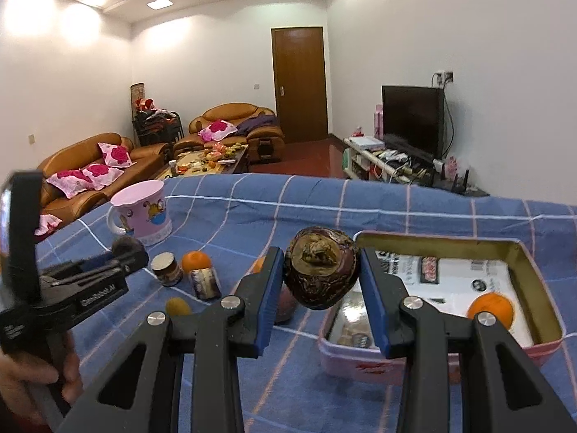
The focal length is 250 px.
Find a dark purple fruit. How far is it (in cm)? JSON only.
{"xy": [321, 270], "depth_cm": 10.5}
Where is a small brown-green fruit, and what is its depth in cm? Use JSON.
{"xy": [178, 306], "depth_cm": 20.5}
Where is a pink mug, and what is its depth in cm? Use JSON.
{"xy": [141, 212], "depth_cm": 31.7}
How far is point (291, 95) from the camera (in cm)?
416.1
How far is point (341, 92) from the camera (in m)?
3.70
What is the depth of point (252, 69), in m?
3.85
